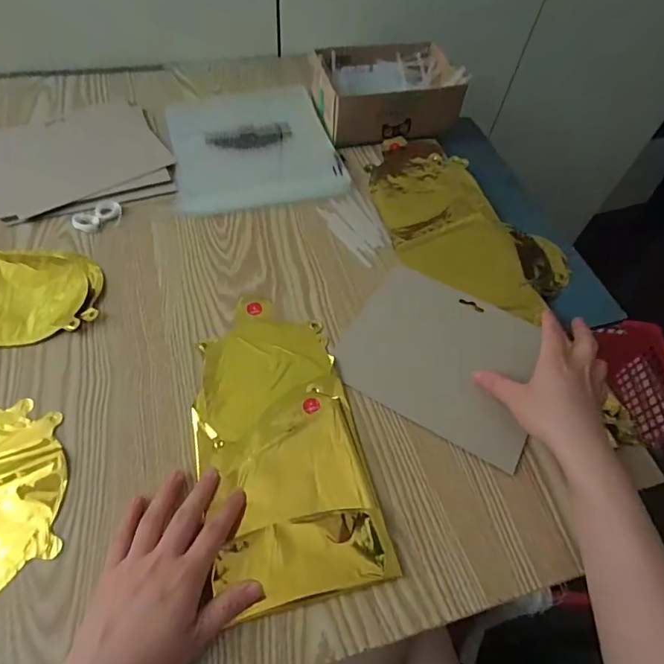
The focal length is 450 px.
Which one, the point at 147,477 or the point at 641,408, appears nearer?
the point at 147,477

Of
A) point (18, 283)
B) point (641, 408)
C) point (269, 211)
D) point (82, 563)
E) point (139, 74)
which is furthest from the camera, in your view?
point (641, 408)

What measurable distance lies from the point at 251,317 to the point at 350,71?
42.9 centimetres

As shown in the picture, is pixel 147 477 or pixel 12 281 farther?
pixel 12 281

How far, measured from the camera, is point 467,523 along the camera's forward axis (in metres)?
0.36

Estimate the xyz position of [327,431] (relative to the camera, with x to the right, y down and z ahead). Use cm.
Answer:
(-0.4, 8.6, 38.7)

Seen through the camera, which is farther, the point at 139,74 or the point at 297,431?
the point at 139,74

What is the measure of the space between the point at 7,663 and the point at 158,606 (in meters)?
0.11

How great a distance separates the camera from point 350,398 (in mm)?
409

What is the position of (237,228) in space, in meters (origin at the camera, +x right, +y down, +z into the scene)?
(-0.111, -0.120, 0.524)

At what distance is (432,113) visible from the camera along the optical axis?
62.0cm

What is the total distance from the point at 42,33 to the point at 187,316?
0.60m

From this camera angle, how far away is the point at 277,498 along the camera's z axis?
35.6cm

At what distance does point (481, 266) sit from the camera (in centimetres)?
50.3

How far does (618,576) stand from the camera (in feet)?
0.97

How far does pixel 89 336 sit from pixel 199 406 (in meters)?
0.14

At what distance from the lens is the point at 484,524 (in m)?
0.36

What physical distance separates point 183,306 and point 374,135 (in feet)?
1.17

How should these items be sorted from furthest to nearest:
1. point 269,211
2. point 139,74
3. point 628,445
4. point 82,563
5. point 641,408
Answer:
1. point 641,408
2. point 139,74
3. point 269,211
4. point 628,445
5. point 82,563

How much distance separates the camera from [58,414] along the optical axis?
384 millimetres

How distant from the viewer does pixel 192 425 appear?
15.15 inches

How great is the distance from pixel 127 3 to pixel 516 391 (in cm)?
90.1

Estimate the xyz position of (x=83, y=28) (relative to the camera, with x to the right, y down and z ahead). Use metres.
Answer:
(-0.416, -0.508, 0.755)
